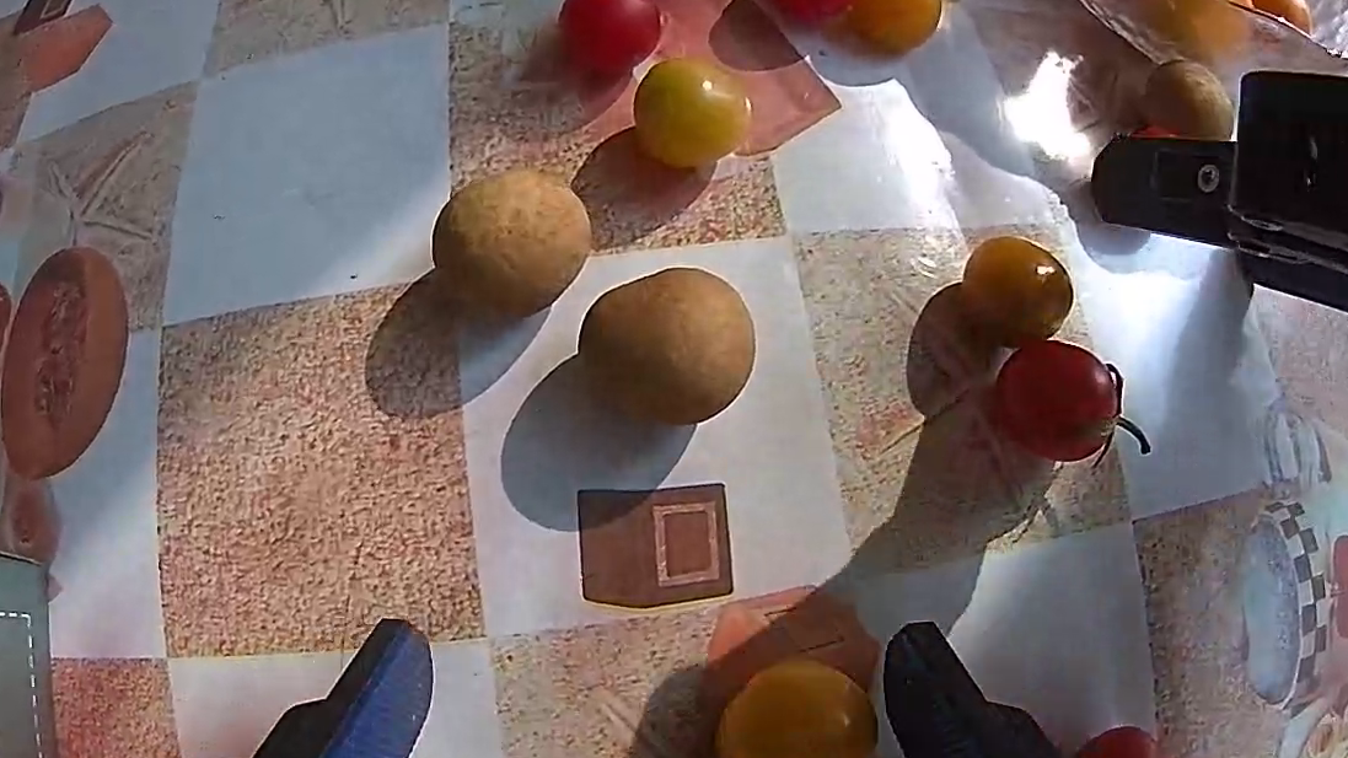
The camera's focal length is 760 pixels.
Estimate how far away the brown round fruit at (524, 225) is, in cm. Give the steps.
True span ≈ 2.5 cm
Endpoints: (460, 294), (565, 183)
Apparent span = √((565 − 460)² + (294 − 183)²) = 153 px
Depth = focal length × true span / apparent span = 760 × 2.5 / 153 = 12.4 cm
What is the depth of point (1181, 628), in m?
0.13
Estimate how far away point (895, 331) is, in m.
0.14
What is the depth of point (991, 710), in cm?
8.8
